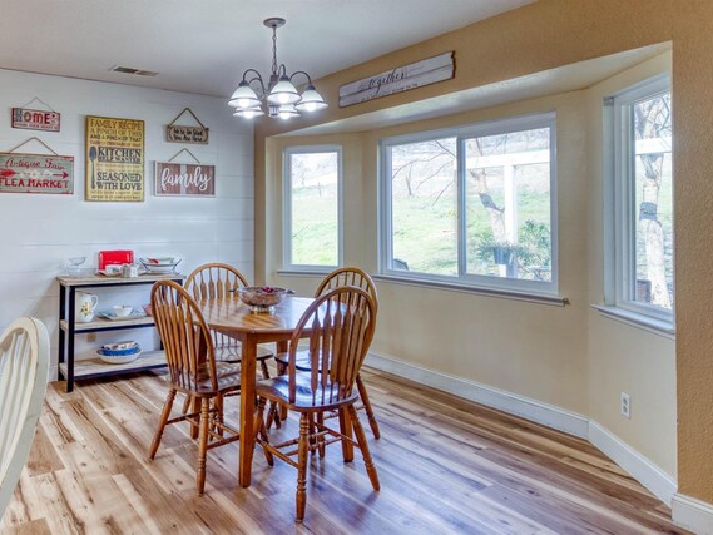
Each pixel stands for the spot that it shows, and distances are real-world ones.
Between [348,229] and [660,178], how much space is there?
2.58m

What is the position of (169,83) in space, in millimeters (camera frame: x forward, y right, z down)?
(4505, -1538, -1516)

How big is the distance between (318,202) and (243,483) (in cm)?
292

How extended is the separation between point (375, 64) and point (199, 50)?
121 centimetres

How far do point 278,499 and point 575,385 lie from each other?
1.86 meters

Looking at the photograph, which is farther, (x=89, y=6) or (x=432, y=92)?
(x=432, y=92)

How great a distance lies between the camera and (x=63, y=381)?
4.27 m

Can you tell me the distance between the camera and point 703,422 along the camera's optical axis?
222cm

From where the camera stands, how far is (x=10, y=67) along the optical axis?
3.97m

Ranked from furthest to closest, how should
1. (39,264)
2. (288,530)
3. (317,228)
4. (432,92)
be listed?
(317,228) > (39,264) > (432,92) > (288,530)

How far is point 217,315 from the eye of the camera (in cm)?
283

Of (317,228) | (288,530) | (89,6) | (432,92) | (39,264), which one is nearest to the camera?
(288,530)

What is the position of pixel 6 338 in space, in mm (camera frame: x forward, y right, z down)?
(1135, -732, 150)

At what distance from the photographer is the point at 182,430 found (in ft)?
10.6

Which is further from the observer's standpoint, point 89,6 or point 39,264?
point 39,264

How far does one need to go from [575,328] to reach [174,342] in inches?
88.4

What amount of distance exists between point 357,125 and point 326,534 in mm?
3186

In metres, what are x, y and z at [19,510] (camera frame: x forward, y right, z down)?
(2.29, -1.42, 1.03)

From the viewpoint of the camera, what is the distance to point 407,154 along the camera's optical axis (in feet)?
14.6

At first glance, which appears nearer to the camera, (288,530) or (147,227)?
(288,530)

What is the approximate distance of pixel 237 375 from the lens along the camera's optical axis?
8.97ft

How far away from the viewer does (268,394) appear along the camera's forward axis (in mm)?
2528

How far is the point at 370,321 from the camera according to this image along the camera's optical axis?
98.5 inches
